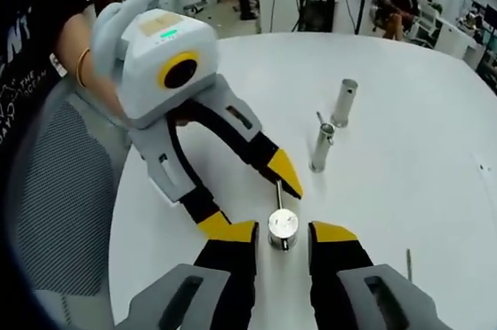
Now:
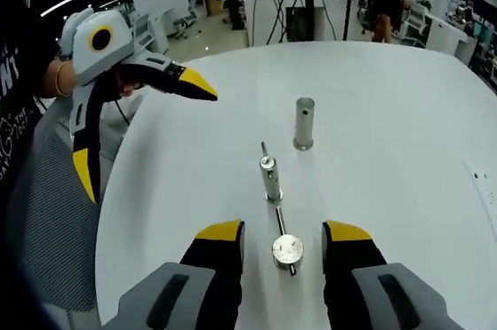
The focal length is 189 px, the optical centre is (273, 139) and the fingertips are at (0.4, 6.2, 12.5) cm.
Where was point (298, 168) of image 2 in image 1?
[331, 145]
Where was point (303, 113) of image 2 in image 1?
[348, 92]
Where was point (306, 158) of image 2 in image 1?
[338, 136]
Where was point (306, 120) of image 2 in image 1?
[349, 99]
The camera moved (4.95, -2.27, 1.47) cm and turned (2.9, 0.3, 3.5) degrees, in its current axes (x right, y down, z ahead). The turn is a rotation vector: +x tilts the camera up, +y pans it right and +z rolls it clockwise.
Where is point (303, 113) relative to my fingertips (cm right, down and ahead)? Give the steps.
Same point in image 1: (348, 92)
Lens distortion: too large to triangulate
Depth by eye: about 19.1 cm
Right of the camera = (x - centre x) * depth / focal length = (303 - 273) * 19.1 / 189 = 3.0 cm
Down from the camera = (y - centre y) * depth / focal length = (113 - 139) * 19.1 / 189 = -2.6 cm
From the fingertips = (right, down, depth) - fingertips = (3.0, -2.6, 19.1) - (0.4, 6.2, 12.5) = (2.6, -8.8, 6.6) cm
Between the fingers? no
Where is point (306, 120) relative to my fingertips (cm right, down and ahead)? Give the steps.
Same point in image 1: (349, 99)
Lens distortion: too large to triangulate
Depth by eye: about 19.7 cm
Right of the camera = (x - centre x) * depth / focal length = (306 - 273) * 19.7 / 189 = 3.4 cm
Down from the camera = (y - centre y) * depth / focal length = (120 - 139) * 19.7 / 189 = -2.0 cm
From the fingertips = (right, down, depth) - fingertips = (3.4, -2.0, 19.7) - (0.4, 6.2, 12.5) = (3.0, -8.2, 7.2) cm
Between the fingers? no
